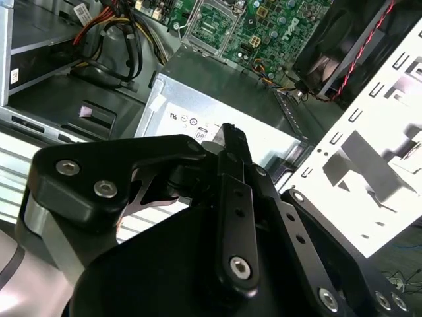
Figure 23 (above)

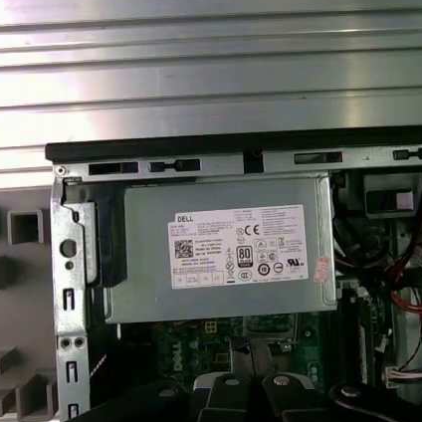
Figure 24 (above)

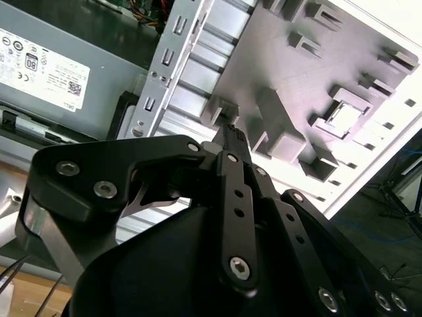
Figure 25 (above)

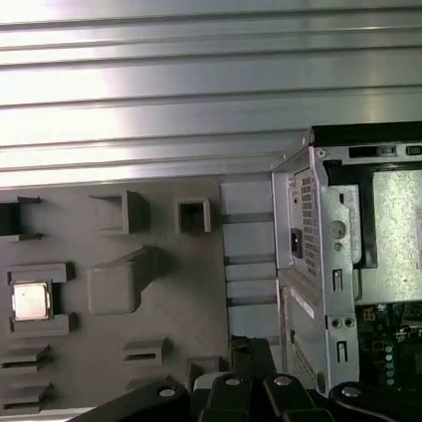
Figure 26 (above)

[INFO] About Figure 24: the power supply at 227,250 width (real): 77 mm
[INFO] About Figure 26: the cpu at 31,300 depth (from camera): 356 mm
